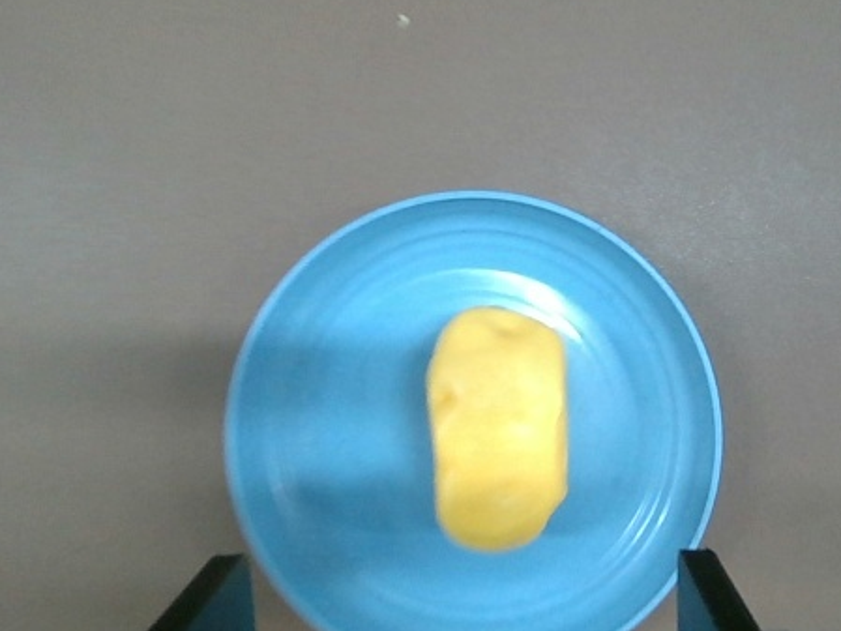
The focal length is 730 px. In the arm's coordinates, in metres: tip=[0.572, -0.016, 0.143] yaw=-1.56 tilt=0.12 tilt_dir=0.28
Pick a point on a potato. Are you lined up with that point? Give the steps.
Potato: at (501, 452)
Going straight down, the gripper lands at: (488, 480)
Error right in the image ≈ 0.004 m
Error up in the image ≈ 0.009 m
Image right, in the arm's axes = (cos(yaw), sin(yaw)) = (cos(-1.56), sin(-1.56)) = (0.011, -1.000)
Image up, in the arm's axes = (-sin(yaw), cos(yaw)) = (1.000, 0.011)
Move = error right × image right + error up × image up = 0.004 × (0.011, -1.000) + 0.009 × (1.000, 0.011) = (0.009, -0.004) m
Target = tip + move = (0.572, -0.016) + (0.009, -0.004) = (0.581, -0.020) m
Distance to move = √(0.009² + (-0.004)²) = 0.010 m
Lined up (within 0.02 m)? 0.010 < 0.02, so yes
